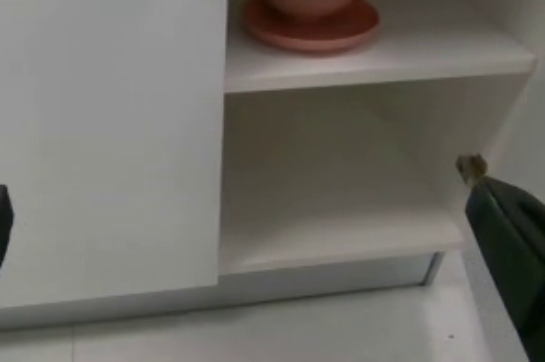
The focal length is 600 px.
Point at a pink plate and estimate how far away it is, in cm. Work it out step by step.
Pixel: (337, 34)
Edges: (244, 22), (377, 27)
Size in the image = sqrt((377 - 244)**2 + (27 - 22)**2) = 133 px
True size ~ 15.9 cm
Distance = focal length * true size / size in the image = 600 * 15.9 / 133 = 71.7 cm
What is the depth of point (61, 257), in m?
0.758
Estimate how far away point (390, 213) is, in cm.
91.3
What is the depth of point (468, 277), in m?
0.946
